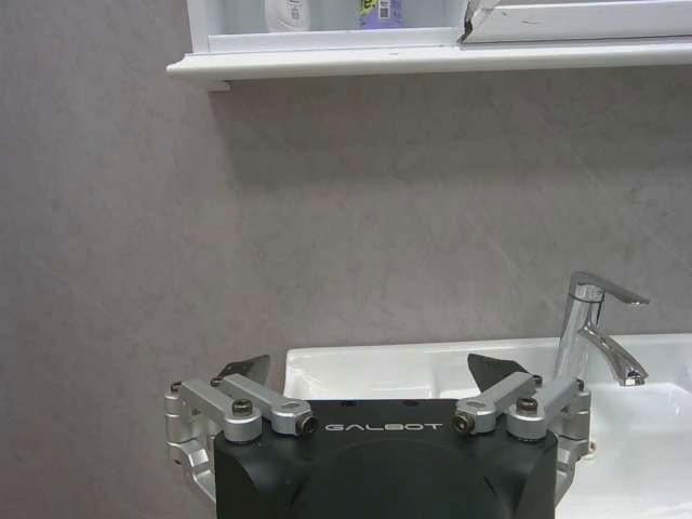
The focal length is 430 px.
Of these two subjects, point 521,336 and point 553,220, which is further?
point 521,336

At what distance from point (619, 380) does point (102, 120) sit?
2.288 feet

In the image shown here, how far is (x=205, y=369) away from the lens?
25.74 inches

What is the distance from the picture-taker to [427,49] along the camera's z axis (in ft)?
1.40

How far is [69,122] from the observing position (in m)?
0.55

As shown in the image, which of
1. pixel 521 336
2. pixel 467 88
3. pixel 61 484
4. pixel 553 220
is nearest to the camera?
pixel 467 88

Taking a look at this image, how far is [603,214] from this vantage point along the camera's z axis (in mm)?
591

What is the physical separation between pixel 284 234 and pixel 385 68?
256 mm

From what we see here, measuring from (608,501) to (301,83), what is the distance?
66.9 cm

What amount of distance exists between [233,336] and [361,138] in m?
0.34

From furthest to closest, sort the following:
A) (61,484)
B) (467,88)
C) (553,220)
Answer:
(61,484), (553,220), (467,88)

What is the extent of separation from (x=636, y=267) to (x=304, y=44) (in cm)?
54.9

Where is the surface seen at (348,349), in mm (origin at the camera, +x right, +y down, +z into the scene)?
(2, 125, 635)

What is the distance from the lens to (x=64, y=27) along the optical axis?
51.7 cm

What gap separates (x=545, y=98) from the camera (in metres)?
0.55

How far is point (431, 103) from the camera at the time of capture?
0.55 metres

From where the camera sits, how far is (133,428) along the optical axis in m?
0.69

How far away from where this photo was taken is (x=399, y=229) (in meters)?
0.59

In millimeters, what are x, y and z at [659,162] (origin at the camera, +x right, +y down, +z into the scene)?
(422, -139, 572)

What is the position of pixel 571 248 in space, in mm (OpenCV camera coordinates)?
(320, -25, 605)

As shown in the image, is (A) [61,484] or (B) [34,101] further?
(A) [61,484]

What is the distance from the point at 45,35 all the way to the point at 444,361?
67.3 centimetres

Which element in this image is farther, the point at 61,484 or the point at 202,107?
the point at 61,484
